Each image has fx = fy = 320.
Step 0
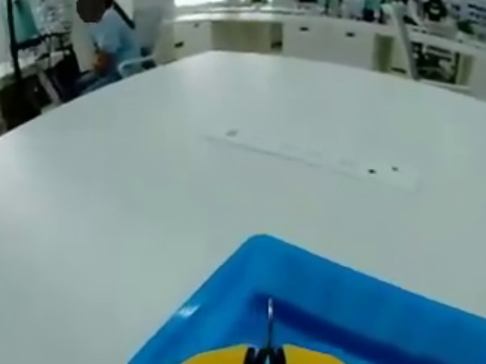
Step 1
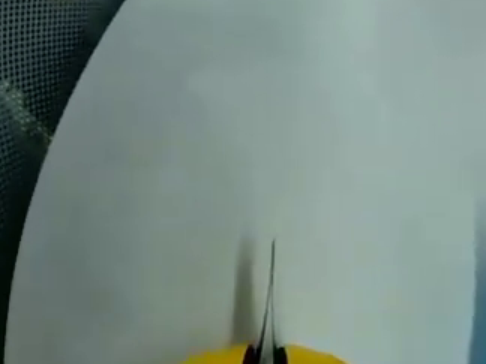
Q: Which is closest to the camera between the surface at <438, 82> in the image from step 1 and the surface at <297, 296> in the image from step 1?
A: the surface at <297, 296> in the image from step 1
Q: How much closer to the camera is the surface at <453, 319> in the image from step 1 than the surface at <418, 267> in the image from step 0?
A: 10.1 centimetres
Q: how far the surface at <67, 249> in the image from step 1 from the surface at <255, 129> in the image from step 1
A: 10.6 centimetres
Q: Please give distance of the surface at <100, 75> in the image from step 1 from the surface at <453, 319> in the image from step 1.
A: 23.4 centimetres
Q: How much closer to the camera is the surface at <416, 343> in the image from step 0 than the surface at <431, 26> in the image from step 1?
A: 6.0 centimetres
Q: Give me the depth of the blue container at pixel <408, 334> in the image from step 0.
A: 16.0 centimetres
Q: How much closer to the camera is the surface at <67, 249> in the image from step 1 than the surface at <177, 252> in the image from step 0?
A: 14.0 centimetres
